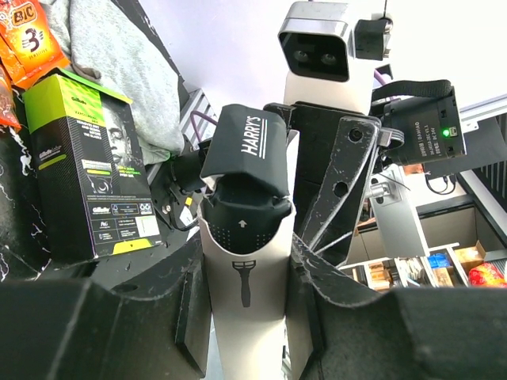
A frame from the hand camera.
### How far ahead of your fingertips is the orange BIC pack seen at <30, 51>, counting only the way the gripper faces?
219 millimeters

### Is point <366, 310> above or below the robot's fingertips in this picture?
below

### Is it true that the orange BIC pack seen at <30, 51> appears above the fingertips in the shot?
yes

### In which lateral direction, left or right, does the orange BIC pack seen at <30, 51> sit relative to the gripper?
left

